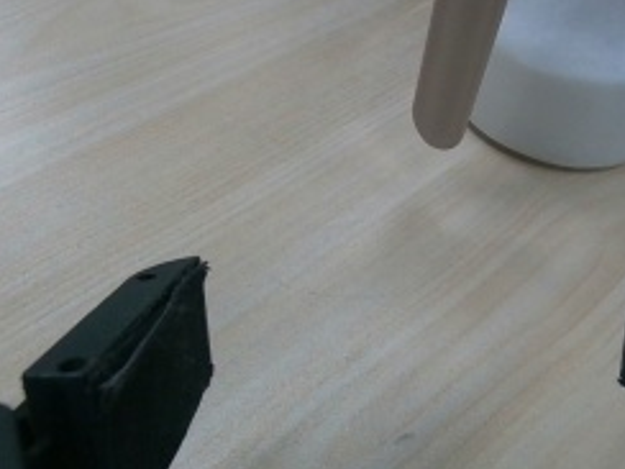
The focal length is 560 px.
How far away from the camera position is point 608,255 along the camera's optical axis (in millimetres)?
157

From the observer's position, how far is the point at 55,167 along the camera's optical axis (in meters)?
0.181

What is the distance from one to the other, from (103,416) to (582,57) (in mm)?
145

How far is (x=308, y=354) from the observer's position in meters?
0.141

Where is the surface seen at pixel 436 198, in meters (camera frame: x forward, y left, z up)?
(0.171, -0.039, 0.011)

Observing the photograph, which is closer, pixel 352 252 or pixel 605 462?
pixel 605 462

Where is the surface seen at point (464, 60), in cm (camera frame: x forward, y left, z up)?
(13.1, -3.7, 4.2)

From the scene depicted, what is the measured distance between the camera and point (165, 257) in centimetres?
16.0

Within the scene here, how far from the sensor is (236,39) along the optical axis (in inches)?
8.70

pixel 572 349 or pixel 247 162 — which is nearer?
pixel 572 349

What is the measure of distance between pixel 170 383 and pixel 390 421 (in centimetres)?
6.5

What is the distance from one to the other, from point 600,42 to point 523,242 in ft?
0.193

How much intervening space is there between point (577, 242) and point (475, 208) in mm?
32

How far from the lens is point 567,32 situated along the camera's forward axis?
0.145 meters

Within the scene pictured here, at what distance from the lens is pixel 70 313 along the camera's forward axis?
0.150 meters

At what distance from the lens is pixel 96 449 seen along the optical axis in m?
0.067

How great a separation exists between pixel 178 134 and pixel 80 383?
0.442 ft

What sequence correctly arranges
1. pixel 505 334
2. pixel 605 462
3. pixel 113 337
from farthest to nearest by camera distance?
1. pixel 505 334
2. pixel 605 462
3. pixel 113 337

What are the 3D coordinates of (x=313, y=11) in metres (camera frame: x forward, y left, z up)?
(0.233, -0.001, 0.092)

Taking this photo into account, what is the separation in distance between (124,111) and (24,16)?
0.072 m

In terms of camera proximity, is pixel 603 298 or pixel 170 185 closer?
pixel 603 298

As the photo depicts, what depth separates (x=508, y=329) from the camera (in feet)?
0.470

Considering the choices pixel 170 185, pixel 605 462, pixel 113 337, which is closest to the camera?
pixel 113 337
